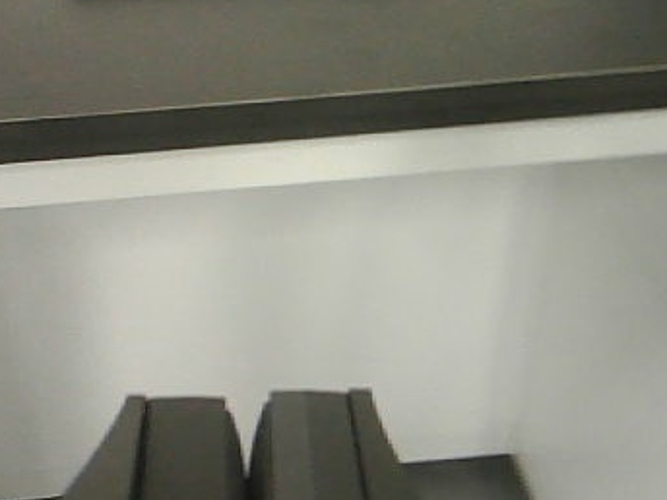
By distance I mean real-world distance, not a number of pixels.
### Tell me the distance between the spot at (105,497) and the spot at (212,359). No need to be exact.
Approximately 0.99 meters

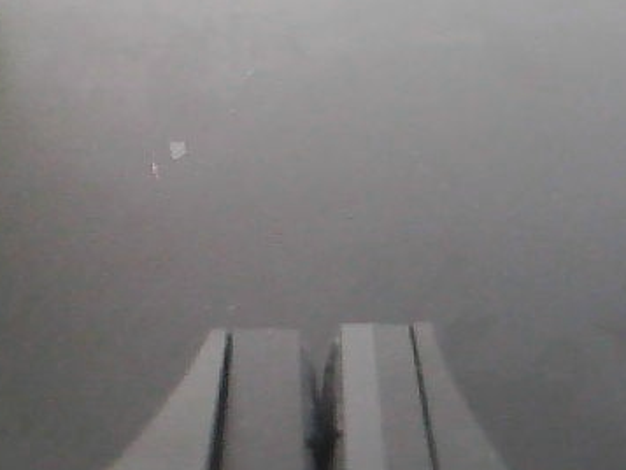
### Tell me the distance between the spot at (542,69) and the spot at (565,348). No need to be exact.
Approximately 0.19 meters

